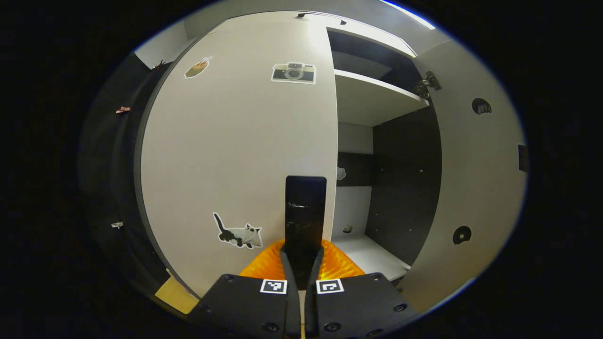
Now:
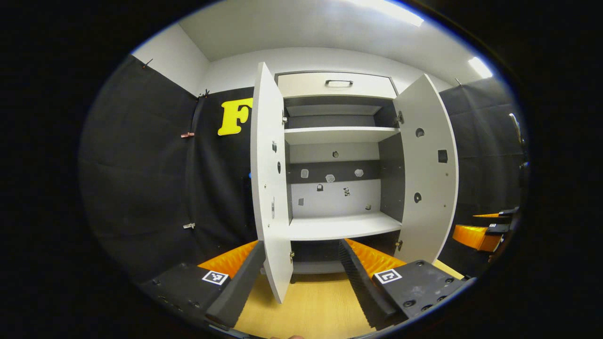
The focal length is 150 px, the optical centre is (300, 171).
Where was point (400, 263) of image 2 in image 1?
on the gripper
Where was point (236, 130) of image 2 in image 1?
hidden
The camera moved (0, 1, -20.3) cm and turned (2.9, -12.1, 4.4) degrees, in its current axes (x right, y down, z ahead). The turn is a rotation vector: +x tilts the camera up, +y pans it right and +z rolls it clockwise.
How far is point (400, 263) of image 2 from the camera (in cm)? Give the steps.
Match in image 1: it moves with the camera, so can't triangulate
Estimated depth ≈ 7.5 cm
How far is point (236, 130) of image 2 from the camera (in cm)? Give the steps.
Match in image 1: hidden, so can't triangulate
Estimated depth ≈ 77.7 cm
